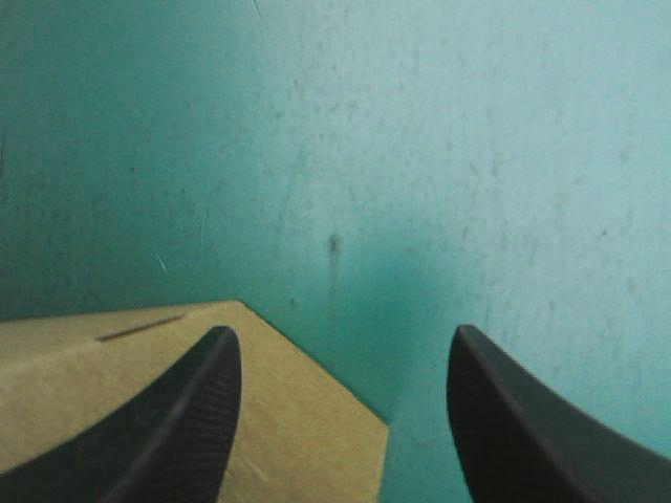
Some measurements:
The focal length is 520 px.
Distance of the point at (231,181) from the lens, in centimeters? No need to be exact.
around 28 cm
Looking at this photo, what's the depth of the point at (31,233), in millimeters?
around 293 mm
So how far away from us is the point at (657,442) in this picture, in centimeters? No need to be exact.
around 25 cm
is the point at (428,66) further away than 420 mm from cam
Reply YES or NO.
NO
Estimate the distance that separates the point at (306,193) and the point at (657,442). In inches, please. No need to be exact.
around 8 in
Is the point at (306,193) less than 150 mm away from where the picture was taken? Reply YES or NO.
NO
